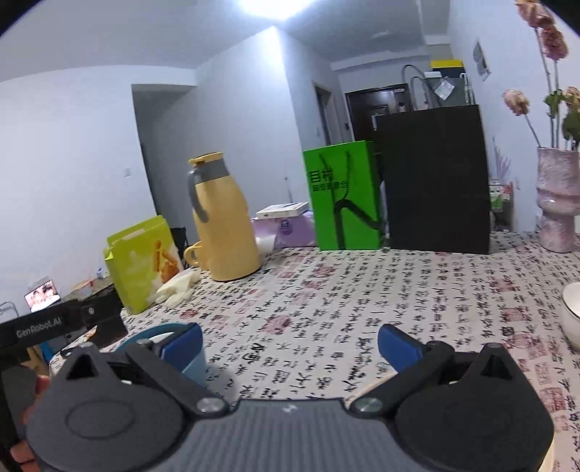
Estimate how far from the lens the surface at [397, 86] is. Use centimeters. about 374.1 cm
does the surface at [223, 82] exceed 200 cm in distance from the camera yep
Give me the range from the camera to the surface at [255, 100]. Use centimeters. about 283.9 cm
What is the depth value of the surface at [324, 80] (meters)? about 3.626 m
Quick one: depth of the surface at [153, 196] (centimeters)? about 417.0 cm
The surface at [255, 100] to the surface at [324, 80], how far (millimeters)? about 1594 mm
